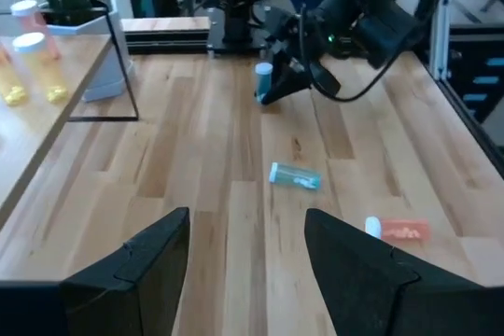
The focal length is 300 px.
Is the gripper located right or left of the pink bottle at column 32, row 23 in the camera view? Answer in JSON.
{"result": "right"}
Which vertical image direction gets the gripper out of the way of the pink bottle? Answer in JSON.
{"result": "down"}
